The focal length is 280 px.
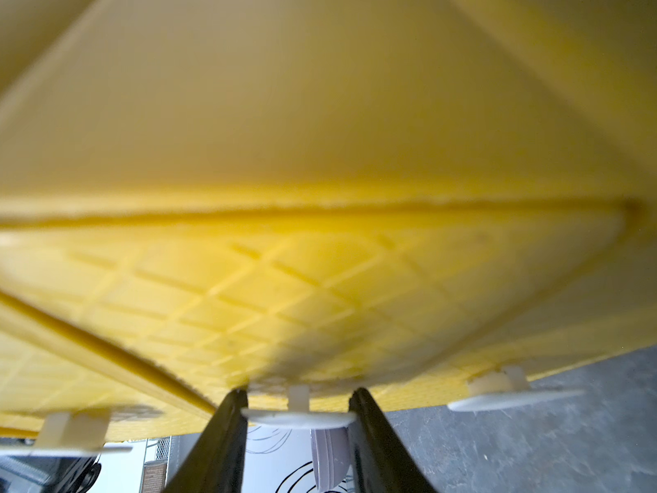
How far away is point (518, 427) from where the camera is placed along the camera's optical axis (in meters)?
0.154

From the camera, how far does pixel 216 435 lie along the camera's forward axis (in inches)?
2.67

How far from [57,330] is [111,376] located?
0.083ft

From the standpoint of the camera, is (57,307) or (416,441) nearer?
(57,307)

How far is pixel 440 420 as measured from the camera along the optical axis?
22.2 centimetres

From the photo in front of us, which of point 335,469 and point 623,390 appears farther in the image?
point 335,469

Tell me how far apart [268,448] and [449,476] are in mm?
542

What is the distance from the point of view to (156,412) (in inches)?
3.86

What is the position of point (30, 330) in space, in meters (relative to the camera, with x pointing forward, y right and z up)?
(0.042, -0.052, -0.014)

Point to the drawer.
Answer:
(295, 264)

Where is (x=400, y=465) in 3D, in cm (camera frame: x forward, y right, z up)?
(6.4, 1.6, -4.6)

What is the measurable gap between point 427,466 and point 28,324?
29.1 centimetres

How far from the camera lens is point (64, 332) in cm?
4.5

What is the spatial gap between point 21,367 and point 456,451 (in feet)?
0.796

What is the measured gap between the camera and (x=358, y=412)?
0.082m

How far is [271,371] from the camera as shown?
0.077 m

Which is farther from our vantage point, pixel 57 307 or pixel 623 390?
pixel 623 390

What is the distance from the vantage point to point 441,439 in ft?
0.728
